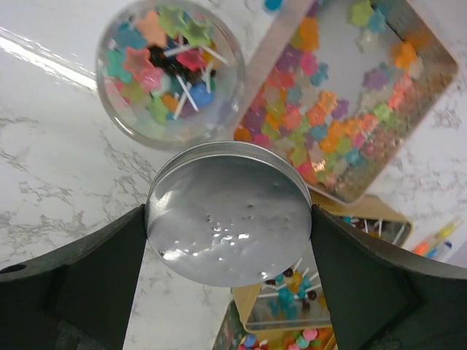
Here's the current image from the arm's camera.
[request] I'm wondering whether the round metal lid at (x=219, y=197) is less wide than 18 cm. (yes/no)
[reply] yes
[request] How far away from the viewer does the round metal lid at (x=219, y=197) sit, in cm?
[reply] 13.7 cm
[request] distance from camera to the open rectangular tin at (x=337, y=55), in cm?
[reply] 27.8 cm
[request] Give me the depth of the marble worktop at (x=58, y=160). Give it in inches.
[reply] 10.0 in
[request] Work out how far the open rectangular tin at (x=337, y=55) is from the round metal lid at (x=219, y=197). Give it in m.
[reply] 0.220 m
